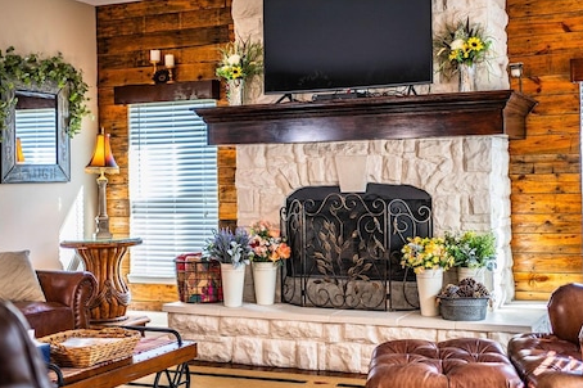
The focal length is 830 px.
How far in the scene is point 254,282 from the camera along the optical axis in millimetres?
5790

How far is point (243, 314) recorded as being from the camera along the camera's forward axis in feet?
18.4

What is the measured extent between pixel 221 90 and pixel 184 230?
123 centimetres

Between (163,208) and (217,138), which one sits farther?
(163,208)

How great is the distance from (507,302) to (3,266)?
10.7ft

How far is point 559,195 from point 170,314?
9.24 feet

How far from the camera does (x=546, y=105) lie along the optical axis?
5.66 m

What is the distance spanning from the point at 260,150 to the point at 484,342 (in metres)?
2.54

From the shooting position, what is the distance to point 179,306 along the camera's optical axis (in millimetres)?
5856

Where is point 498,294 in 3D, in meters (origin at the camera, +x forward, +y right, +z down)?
(5.41, 1.36, 0.66)

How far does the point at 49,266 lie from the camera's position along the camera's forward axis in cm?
685

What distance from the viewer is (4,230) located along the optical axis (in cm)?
637

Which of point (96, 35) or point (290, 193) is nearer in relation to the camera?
point (290, 193)

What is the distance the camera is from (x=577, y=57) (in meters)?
5.56

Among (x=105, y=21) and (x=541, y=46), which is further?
(x=105, y=21)

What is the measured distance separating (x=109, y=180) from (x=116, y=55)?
1.09m

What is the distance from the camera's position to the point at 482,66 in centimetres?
536

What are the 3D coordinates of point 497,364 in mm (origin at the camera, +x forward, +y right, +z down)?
(3465, 861, 711)

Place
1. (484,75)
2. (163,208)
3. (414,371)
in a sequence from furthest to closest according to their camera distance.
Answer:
(163,208) → (484,75) → (414,371)

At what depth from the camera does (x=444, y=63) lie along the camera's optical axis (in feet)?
17.8

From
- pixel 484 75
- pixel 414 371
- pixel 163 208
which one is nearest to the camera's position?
pixel 414 371

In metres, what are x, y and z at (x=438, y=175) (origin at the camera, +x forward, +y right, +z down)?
(5.43, 0.97, -0.12)

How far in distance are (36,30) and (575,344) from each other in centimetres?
486
